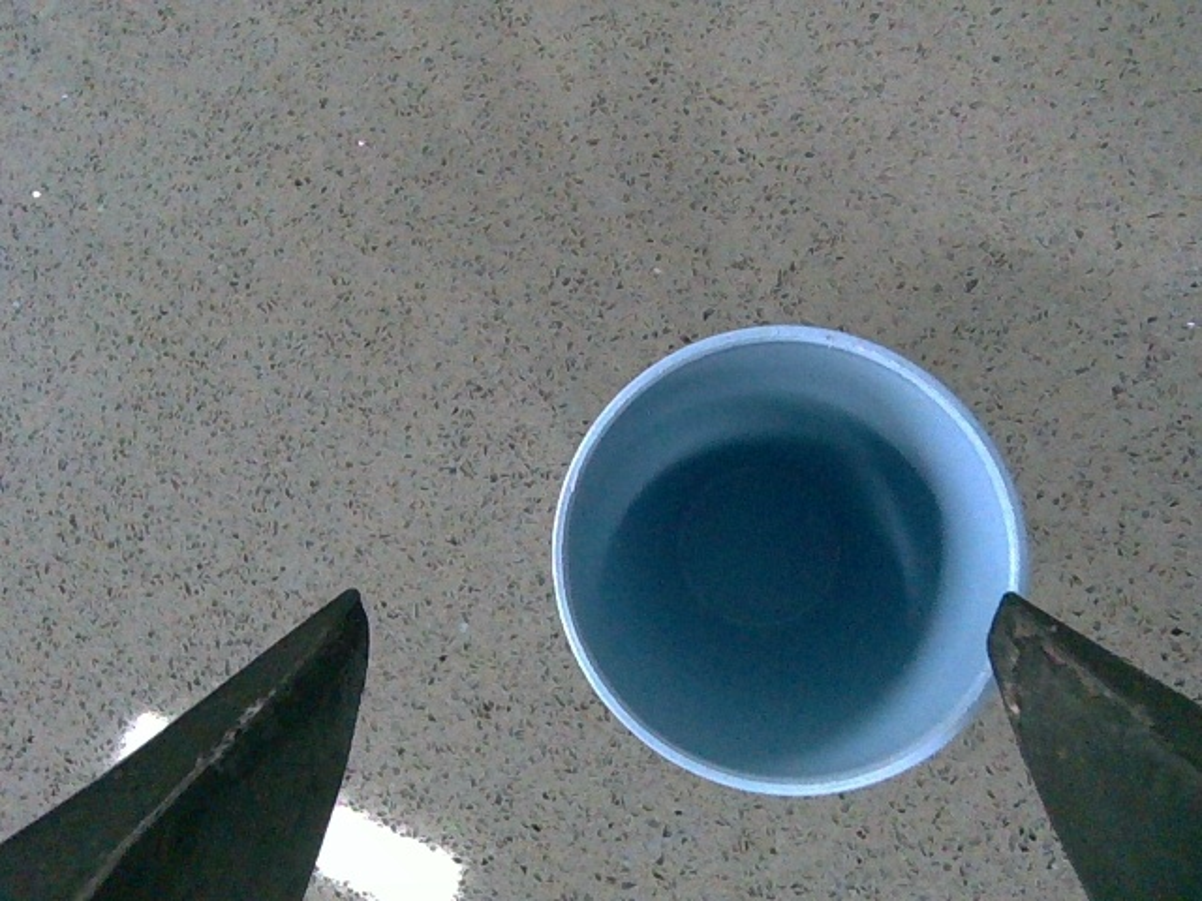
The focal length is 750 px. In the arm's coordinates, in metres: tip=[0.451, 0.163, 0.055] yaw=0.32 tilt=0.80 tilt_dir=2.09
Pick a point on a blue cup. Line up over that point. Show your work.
Blue cup: at (791, 543)
Where the gripper would land: (706, 639)
Gap right in the picture ≈ 0.026 m
Gap up in the picture ≈ 0.029 m
Picture right, in the arm's axes = (cos(yaw), sin(yaw)) = (cos(0.32), sin(0.32)) = (0.949, 0.315)
Picture up, in the arm's axes = (-sin(yaw), cos(yaw)) = (-0.315, 0.949)
Move = gap right * picture right + gap up * picture up = 0.026 * (0.949, 0.315) + 0.029 * (-0.315, 0.949) = (0.016, 0.036) m
New position = tip + move = (0.451, 0.163) + (0.016, 0.036) = (0.467, 0.199) m
Length of the move = sqrt(0.016^2 + 0.036^2) = 0.039 m
Lined up to begin with (within 0.02 m)? 0.039 >= 0.02, so no
